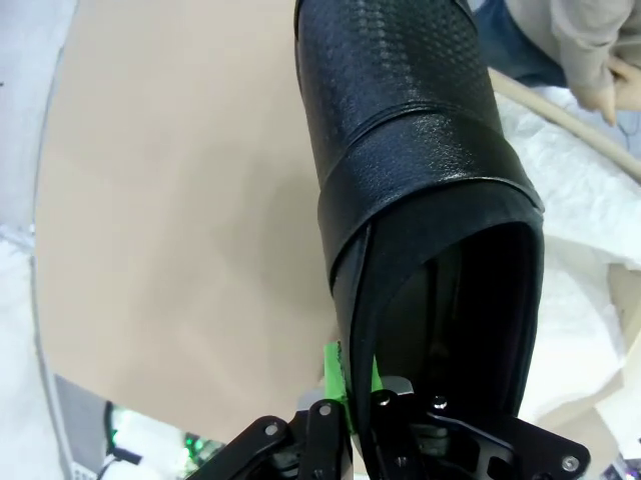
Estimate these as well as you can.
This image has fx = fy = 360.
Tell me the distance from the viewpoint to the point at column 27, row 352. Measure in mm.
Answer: 1426 mm.
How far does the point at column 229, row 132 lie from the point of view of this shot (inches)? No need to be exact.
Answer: 14 in.
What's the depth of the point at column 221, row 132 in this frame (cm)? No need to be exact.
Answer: 36 cm.
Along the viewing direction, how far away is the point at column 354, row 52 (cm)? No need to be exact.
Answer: 11 cm.
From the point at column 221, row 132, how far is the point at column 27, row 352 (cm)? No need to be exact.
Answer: 194 cm.
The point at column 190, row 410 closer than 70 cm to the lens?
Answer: Yes.
